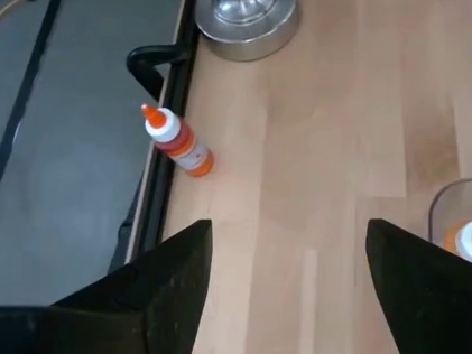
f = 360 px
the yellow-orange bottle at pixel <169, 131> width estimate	33 millimetres
